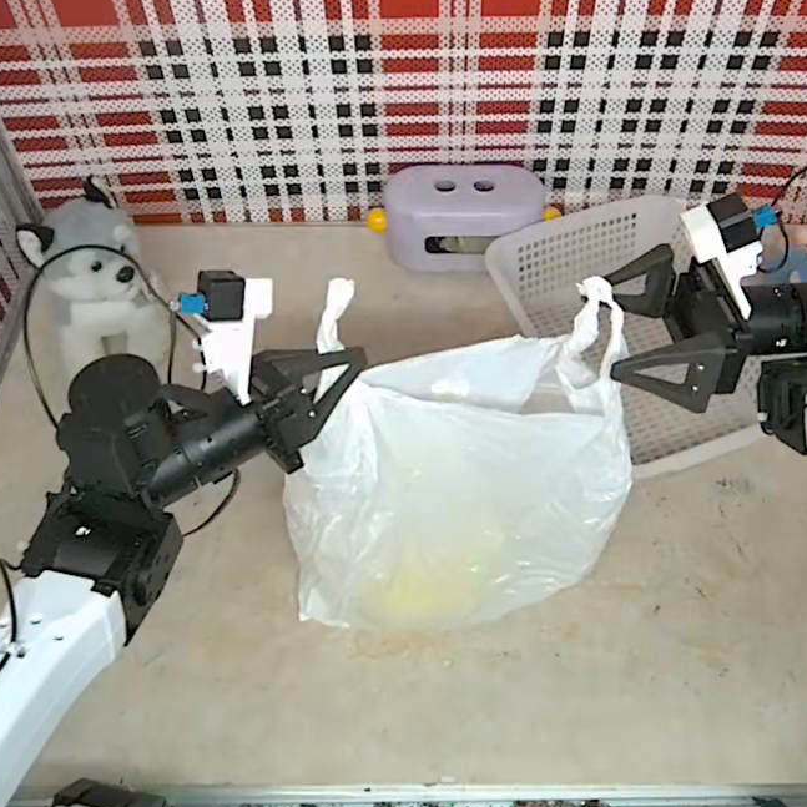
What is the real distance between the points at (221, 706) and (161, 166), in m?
0.686
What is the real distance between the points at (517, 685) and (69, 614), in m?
0.469
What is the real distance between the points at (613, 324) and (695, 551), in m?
0.385
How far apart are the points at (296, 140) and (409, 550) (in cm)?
58.5
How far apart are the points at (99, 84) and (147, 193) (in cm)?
17.9
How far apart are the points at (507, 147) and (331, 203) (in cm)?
25.7
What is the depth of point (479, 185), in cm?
115.1
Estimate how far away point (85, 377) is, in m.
0.583
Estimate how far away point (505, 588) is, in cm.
87.4
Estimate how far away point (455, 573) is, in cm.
84.9
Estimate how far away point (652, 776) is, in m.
0.812
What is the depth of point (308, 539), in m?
0.821
